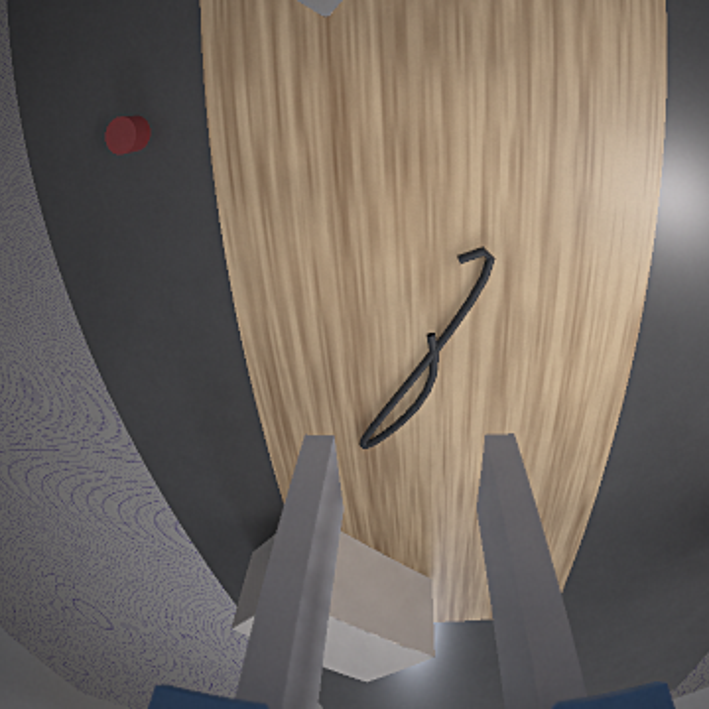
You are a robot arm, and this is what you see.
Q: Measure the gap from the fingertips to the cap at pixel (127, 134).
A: Roughly 21.0 centimetres.
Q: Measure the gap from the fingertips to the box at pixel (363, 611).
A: Roughly 23.7 centimetres.
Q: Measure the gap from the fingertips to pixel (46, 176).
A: Roughly 27.1 centimetres.
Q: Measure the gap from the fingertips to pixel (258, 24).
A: Roughly 20.7 centimetres.
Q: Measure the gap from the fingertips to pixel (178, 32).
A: Roughly 23.0 centimetres.
